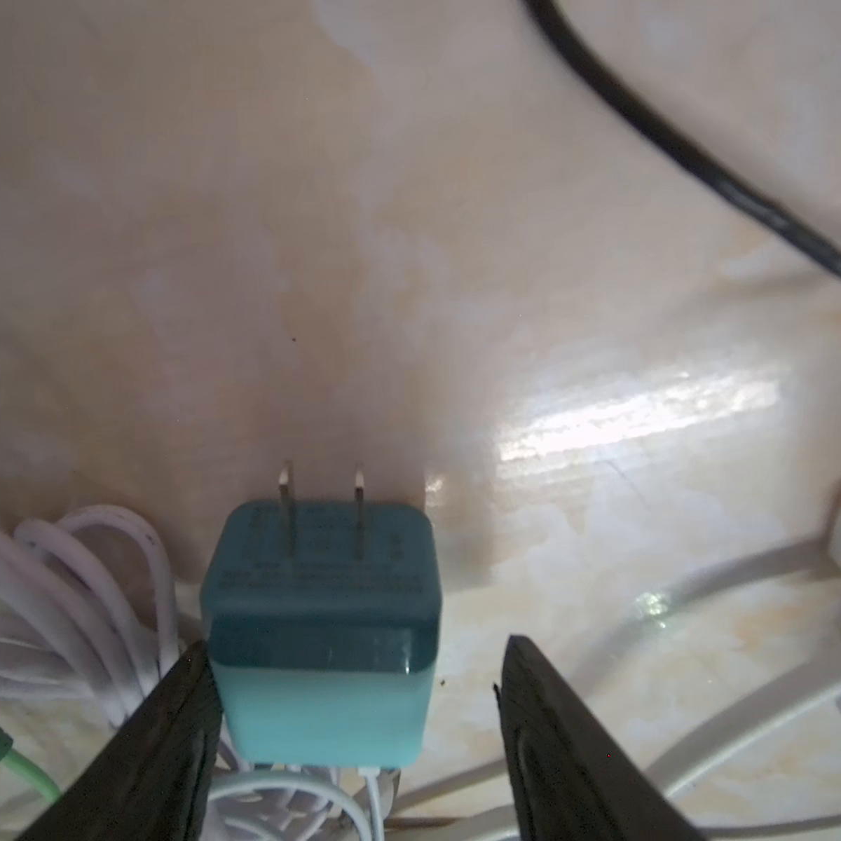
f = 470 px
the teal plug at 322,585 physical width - 3.9 cm
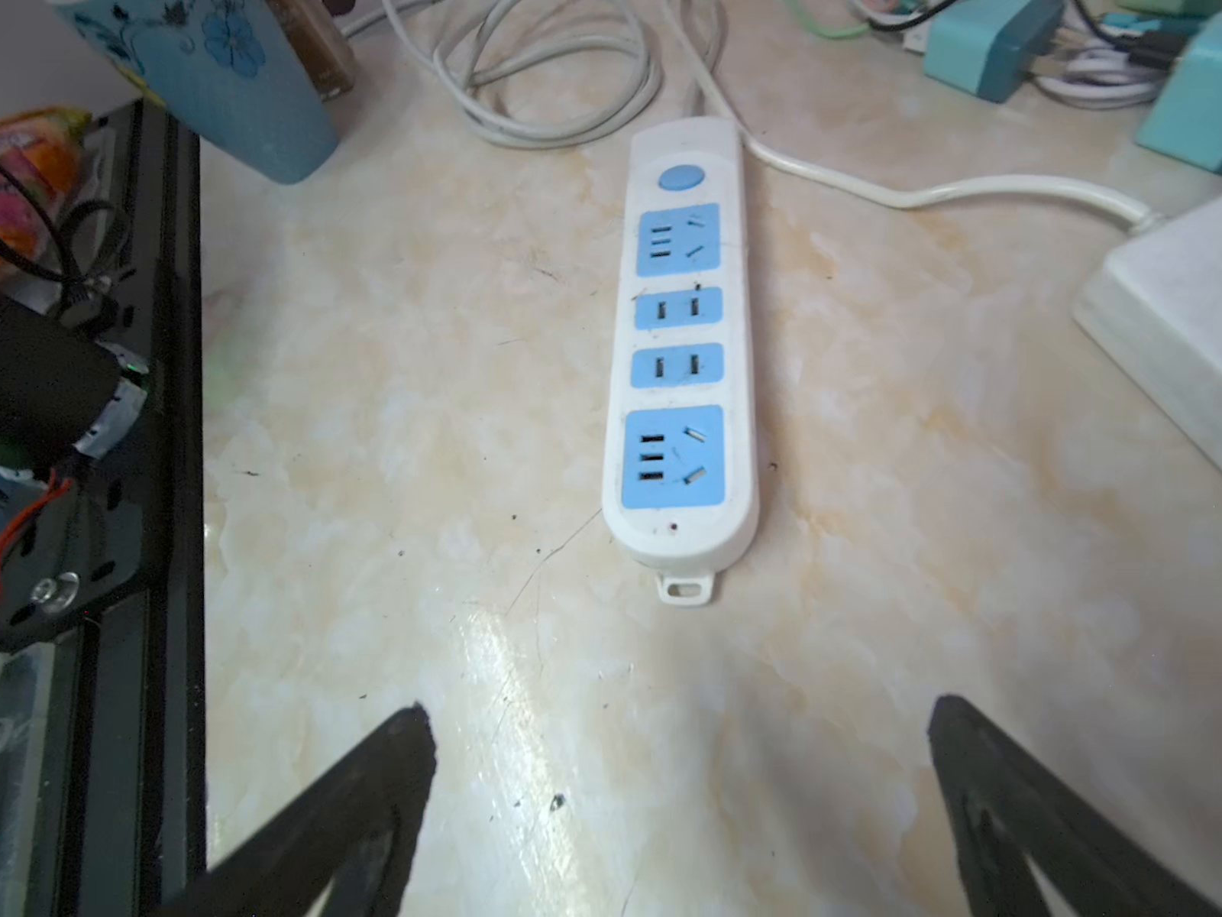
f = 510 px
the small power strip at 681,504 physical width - 5.0 cm
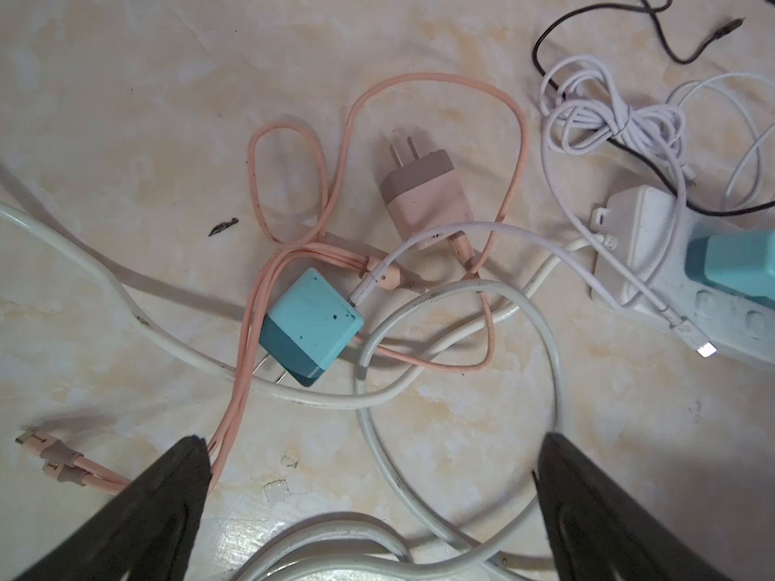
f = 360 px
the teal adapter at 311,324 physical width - 4.5 cm
